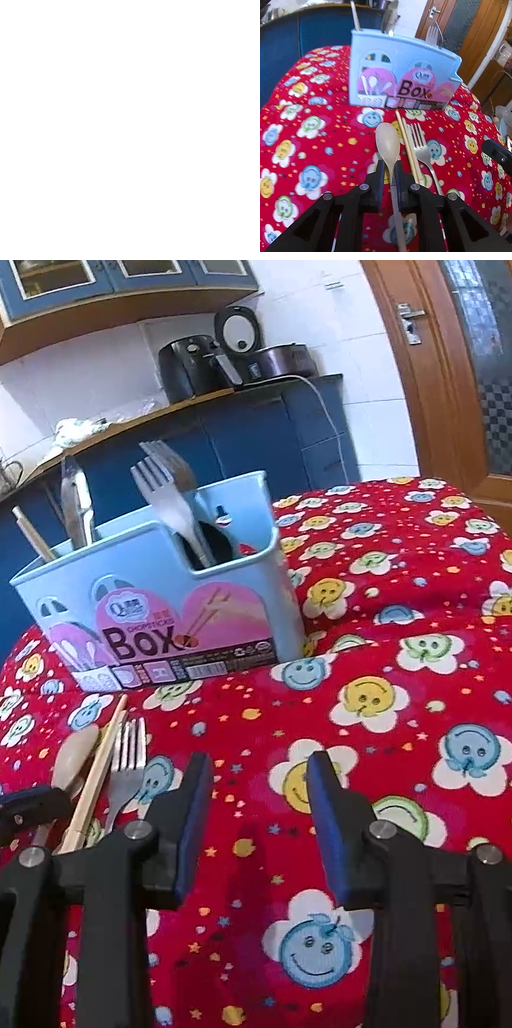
Operator: From the camera's point of view, which is nearer: the spot at pixel (374, 190) or the light blue utensil box at (401, 69)?
Robot: spot at pixel (374, 190)
Operator: Tell me the distance from the camera to the cream spoon at (387, 139). Give it in centimeters.
Robot: 13.5
Operator: the depth at the red smiley-flower cloth at (297, 135)? Give it in centimeters.
Robot: 12.8
